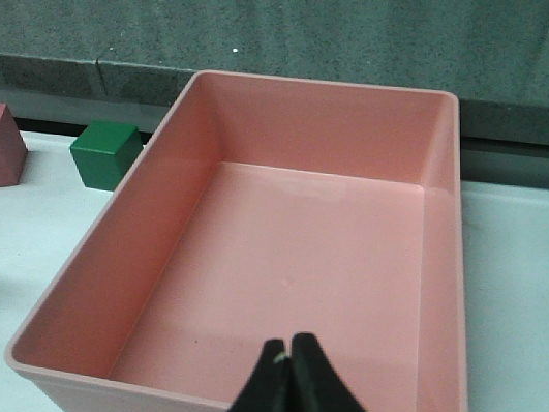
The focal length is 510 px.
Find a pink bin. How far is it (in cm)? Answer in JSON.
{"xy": [283, 207], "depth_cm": 49.3}
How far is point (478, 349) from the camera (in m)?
0.388
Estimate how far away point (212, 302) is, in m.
0.412
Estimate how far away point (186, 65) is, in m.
0.501
